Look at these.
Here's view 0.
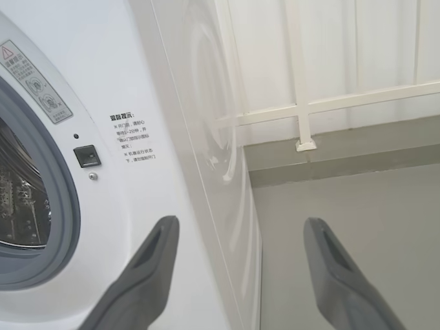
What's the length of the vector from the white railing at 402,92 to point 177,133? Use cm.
114.0 cm
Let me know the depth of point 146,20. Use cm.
28.4 cm
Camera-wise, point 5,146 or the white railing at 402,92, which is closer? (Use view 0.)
point 5,146
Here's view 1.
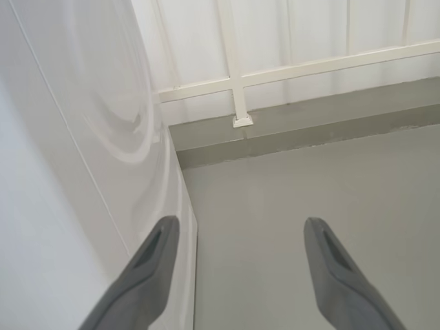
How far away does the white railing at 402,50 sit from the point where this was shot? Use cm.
116.1 cm
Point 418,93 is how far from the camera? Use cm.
119.3 cm
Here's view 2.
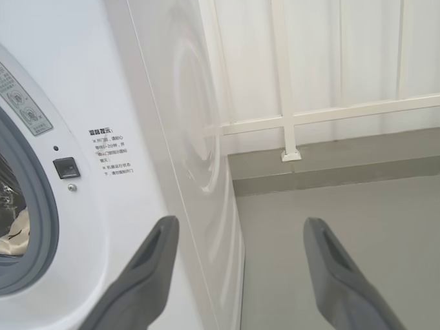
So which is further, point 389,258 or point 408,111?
point 408,111
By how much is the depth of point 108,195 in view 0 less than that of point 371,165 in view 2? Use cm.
77.5 cm
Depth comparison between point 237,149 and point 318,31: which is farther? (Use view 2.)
point 237,149
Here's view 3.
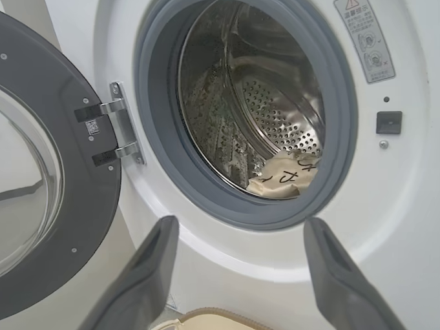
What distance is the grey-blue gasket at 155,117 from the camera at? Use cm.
52.9 cm
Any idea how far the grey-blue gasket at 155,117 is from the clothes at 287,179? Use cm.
23.8 cm
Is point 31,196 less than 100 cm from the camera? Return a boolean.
true
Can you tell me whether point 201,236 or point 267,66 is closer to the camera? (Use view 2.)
point 201,236
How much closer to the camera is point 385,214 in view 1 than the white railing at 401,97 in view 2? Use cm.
46.1 cm
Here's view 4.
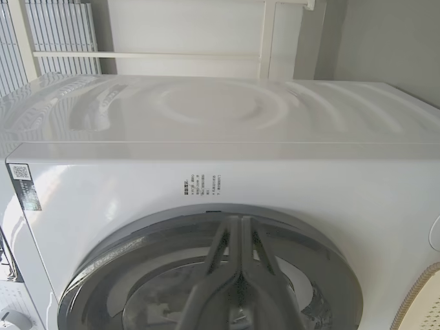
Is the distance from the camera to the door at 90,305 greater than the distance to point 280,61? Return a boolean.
false
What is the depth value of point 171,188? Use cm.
41.0 cm
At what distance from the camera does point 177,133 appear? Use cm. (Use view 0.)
31.8 cm
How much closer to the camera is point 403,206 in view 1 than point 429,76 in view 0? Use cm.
41.3 cm
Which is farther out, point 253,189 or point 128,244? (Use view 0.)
point 253,189
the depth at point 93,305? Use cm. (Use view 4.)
45.2 cm
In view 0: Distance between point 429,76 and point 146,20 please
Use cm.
124.4 cm
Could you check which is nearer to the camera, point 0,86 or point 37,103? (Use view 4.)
point 37,103
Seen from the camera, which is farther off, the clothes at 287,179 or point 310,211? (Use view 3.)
the clothes at 287,179
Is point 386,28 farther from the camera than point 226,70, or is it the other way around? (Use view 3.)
point 226,70
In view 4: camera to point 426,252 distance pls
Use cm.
49.3 cm
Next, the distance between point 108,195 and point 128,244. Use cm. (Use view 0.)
6.1 cm
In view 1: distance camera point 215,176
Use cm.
108.2 cm
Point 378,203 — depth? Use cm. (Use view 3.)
34.5 cm
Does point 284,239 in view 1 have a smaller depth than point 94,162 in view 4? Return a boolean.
false
